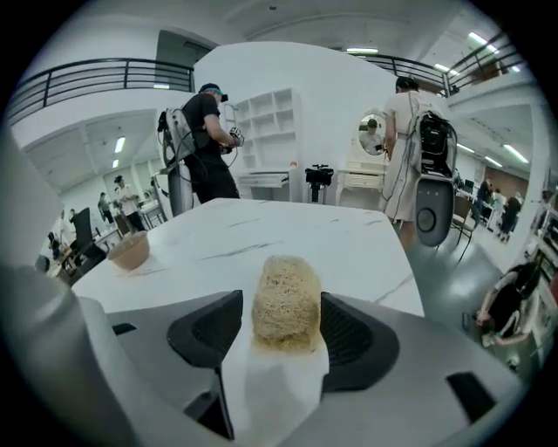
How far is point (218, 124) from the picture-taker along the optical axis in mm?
702

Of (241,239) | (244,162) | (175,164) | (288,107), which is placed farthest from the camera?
(244,162)

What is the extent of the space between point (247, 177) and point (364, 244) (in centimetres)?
160.2

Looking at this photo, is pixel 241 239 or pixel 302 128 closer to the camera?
pixel 241 239

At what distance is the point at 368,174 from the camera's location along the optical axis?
48.80 inches

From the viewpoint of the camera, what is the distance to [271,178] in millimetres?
1426

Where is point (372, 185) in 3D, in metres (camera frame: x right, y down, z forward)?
(1.004, -0.444, 1.197)

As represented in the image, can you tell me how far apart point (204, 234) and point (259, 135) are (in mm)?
2127

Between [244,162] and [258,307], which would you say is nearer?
[258,307]

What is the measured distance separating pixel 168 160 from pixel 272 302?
1.065 meters

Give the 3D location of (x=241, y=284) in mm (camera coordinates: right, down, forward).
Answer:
(-53, 80, 172)

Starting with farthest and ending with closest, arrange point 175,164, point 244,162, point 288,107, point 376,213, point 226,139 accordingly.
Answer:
point 244,162
point 288,107
point 226,139
point 175,164
point 376,213

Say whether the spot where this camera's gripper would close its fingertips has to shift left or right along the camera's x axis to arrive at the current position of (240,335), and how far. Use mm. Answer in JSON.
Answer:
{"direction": "left", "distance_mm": 33}

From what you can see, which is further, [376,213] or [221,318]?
[376,213]

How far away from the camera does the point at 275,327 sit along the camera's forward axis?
0.295ft

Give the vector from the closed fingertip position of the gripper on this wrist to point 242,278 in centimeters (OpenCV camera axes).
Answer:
(-4.6, 2.2, 7.6)

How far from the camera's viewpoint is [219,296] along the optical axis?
0.079 m

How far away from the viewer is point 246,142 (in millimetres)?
1957

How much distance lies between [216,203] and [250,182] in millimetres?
1125

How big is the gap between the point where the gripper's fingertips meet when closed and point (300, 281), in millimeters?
30

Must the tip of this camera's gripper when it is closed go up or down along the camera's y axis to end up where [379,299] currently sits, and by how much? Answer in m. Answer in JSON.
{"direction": "down", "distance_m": 0.036}

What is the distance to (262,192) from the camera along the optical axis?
6.967 ft

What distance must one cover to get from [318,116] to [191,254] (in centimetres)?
215.4

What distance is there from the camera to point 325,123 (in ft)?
4.917

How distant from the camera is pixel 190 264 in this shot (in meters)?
0.214

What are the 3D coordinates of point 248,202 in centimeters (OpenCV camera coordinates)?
(-11.6, -9.1, 48.5)

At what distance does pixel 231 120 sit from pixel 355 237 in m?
2.371
